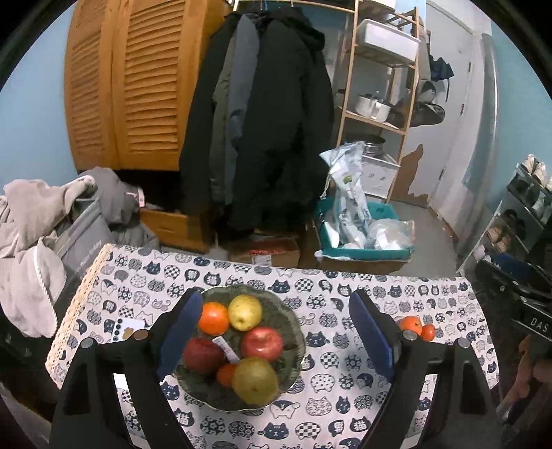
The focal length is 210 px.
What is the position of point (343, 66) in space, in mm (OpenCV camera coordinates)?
(337, -816, 760)

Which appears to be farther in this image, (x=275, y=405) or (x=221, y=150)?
(x=221, y=150)

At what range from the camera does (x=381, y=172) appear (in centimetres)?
76.9

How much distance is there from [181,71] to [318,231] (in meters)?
0.702

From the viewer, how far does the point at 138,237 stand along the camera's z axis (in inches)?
31.13

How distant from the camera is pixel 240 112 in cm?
50.4

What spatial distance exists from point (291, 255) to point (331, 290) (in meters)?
0.401

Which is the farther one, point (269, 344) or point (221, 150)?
point (221, 150)

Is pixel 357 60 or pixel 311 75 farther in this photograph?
pixel 357 60

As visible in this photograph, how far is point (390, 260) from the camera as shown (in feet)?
2.118

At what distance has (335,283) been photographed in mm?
469

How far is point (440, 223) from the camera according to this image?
152.1 centimetres

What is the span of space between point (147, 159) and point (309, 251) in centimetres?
71.5

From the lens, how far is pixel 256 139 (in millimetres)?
520

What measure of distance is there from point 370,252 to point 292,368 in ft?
1.431

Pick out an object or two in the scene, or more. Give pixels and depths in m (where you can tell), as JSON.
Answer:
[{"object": "table", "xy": [345, 407], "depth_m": 0.254}, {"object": "yellow apple", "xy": [245, 313], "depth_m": 0.333}, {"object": "green mango", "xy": [255, 381], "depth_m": 0.236}, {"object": "green glass bowl", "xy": [292, 331]}]

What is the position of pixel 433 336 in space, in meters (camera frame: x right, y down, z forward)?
(0.374, 0.245, 0.349)

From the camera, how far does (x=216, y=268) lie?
0.466 m
